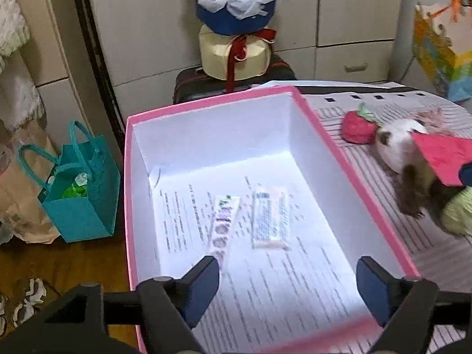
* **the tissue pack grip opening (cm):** 4
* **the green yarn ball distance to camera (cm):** 34
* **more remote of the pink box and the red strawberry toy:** red strawberry toy
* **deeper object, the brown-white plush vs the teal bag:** teal bag
